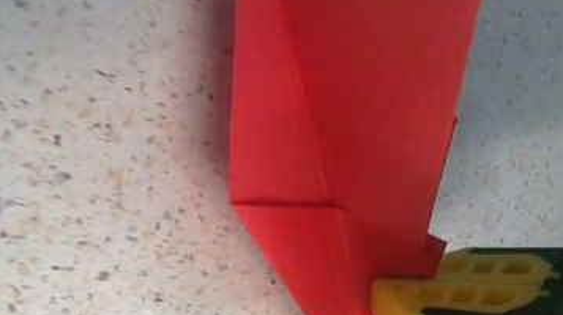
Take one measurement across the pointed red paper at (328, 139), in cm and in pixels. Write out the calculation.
Real size ~ 7.5 cm
Opposite edges: (230, 123), (445, 158)
Size in pixels = sqrt((445 - 230)**2 + (158 - 123)**2) = 218 px
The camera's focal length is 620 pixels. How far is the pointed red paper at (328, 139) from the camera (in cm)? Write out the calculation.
Distance from the camera = focal length * real size / size in pixels = 620 * 7.5 / 218 = 21.3 cm
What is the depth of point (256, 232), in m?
0.223
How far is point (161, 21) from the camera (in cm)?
20.9
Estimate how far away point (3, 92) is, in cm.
18.0
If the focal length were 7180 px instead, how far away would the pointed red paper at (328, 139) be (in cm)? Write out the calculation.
Distance from the camera = focal length * real size / size in pixels = 7180 * 7.5 / 218 = 247.0 cm
